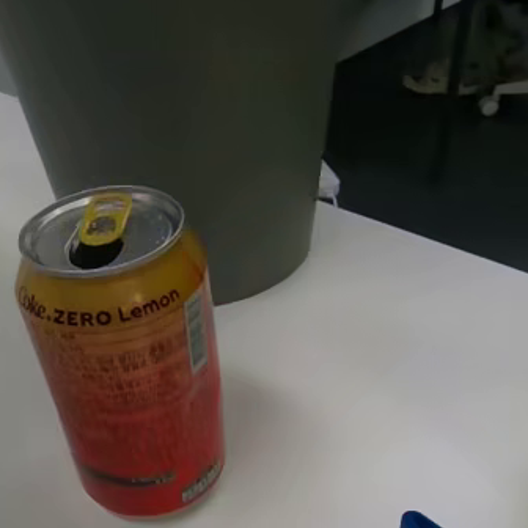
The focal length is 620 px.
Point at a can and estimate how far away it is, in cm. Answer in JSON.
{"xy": [124, 352], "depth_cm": 19.5}
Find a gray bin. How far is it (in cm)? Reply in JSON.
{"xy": [184, 40], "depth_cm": 26.5}
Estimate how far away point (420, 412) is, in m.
0.292
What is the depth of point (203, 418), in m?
0.233
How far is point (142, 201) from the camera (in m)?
0.214
